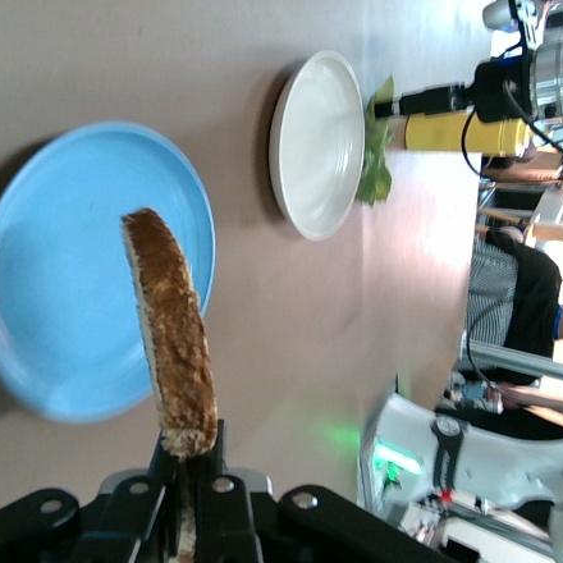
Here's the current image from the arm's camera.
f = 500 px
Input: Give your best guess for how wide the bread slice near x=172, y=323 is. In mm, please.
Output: It measures about 16 mm.
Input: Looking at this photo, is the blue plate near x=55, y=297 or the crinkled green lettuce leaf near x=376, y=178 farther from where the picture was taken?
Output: My answer is the crinkled green lettuce leaf.
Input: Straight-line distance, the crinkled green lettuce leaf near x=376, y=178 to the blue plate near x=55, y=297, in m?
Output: Straight line: 0.54 m.
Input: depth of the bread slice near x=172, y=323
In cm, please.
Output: Roughly 13 cm from the viewpoint.
